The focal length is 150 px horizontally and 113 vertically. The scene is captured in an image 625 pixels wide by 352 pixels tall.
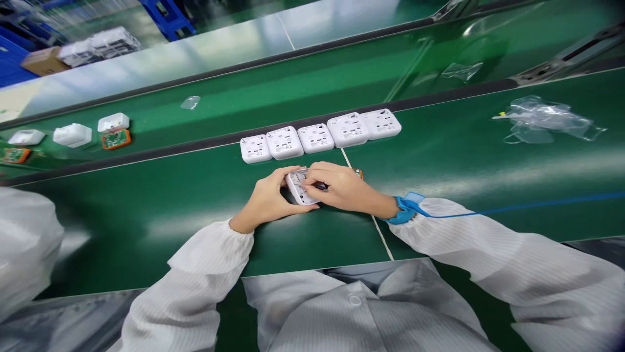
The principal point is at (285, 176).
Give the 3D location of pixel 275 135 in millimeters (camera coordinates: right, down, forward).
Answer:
(-21, -112, 317)

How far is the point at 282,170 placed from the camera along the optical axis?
0.25 m

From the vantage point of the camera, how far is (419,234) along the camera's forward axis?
0.648ft

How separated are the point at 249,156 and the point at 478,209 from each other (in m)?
0.43

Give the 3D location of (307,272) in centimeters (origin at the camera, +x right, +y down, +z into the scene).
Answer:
(4.7, 27.8, 33.6)

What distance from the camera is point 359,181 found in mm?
215

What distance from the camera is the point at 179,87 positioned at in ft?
1.58

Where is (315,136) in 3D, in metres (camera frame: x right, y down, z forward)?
(0.060, -0.109, 0.314)

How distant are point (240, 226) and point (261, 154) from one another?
0.599ft

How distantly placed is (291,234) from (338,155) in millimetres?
223

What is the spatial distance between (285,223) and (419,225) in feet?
0.64

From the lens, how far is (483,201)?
0.26m

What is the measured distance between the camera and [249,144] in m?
0.33

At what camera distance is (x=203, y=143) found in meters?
0.37

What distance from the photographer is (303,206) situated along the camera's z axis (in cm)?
24.8

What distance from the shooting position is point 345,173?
0.21 meters
